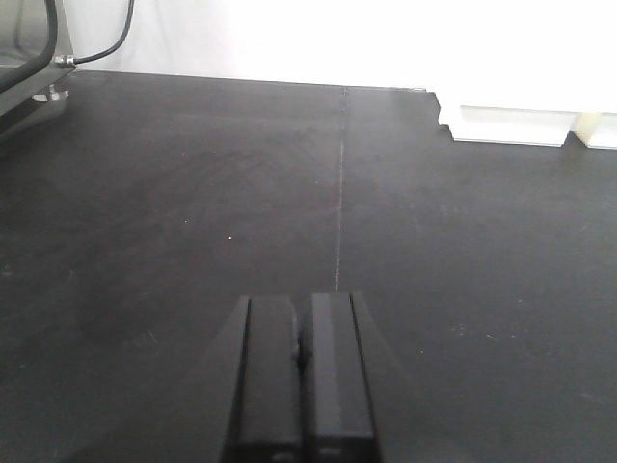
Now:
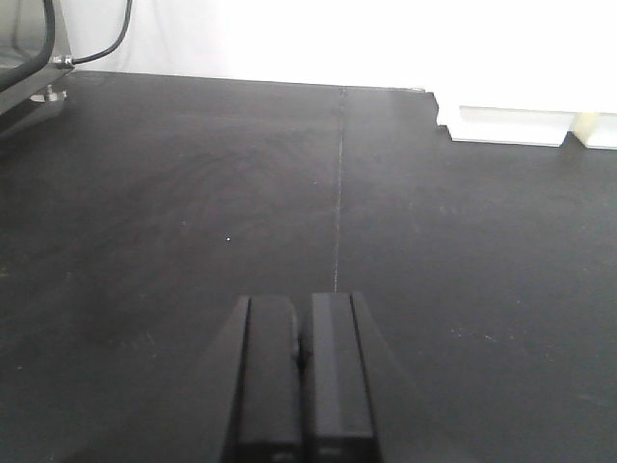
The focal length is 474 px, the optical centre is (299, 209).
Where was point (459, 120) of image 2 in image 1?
[460, 119]
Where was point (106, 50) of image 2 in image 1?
[108, 50]
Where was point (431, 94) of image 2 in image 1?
[432, 93]
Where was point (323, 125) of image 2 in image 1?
[324, 125]
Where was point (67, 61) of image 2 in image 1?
[69, 60]
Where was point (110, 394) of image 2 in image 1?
[112, 391]
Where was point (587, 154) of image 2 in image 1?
[589, 154]
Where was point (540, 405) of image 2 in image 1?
[541, 404]
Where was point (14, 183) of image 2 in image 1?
[17, 182]
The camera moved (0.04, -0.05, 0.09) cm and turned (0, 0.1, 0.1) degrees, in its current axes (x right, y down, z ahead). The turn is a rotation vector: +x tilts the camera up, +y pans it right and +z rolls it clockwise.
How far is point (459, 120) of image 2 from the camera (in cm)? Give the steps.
In image 1: (460, 119)
Lens distortion: small
With the camera's turn undone = (460, 119) rotated by (0, -0.1, -0.1) degrees = (459, 119)
Parallax in y = 119 - 120 = -1 px, too small to triangulate
Estimated depth: about 56.8 cm
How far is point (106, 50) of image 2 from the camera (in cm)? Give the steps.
In image 1: (108, 50)
Lens distortion: small
With the camera's turn undone = (108, 50) rotated by (0, -0.1, -0.1) degrees = (107, 50)
Parallax in x = 107 - 106 = 1 px, too small to triangulate
Estimated depth: about 74.9 cm
